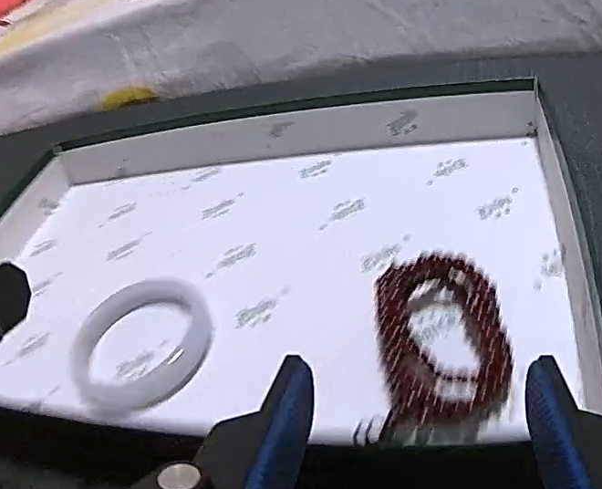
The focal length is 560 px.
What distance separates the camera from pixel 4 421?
0.648ft

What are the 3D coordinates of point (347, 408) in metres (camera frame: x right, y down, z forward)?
(0.015, 0.057, 0.189)

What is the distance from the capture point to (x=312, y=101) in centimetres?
31.2

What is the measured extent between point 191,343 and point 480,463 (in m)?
0.128

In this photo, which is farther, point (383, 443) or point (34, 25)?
point (34, 25)

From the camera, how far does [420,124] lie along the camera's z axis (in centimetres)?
30.1

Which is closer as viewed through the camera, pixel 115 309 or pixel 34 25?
pixel 115 309

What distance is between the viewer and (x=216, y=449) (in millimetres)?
90

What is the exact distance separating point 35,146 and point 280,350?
44.7 cm

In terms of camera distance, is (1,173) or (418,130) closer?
(418,130)

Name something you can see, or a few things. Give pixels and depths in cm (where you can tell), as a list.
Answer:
- shallow white box (277, 136): 32.8 cm
- dark red bead bracelet (443, 343)
- white bangle (142, 338)

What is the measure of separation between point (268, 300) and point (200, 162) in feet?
0.468

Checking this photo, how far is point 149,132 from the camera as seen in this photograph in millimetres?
351

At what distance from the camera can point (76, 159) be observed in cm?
37.7

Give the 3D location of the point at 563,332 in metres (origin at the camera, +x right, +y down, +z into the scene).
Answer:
(0.093, 0.033, 0.185)

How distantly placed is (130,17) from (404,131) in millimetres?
401

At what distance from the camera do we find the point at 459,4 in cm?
44.5

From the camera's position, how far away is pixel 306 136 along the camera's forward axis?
323 mm
